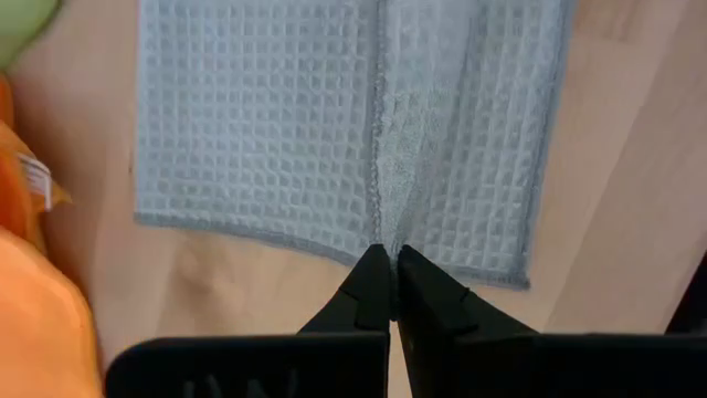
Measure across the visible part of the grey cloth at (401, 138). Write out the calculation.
True size ≈ 19.1 cm
Edge pixels: (138, 129), (546, 143)
Size in the image = √((546 − 138)² + (143 − 129)²) = 408 px
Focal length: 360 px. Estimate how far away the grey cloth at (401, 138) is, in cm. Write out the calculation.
Depth = focal length × true size / size in the image = 360 × 19.1 / 408 = 16.9 cm
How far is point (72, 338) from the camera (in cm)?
19.4
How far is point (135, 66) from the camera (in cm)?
18.0
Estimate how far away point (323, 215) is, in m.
0.17
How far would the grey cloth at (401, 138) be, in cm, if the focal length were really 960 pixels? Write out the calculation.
Depth = focal length × true size / size in the image = 960 × 19.1 / 408 = 44.9 cm
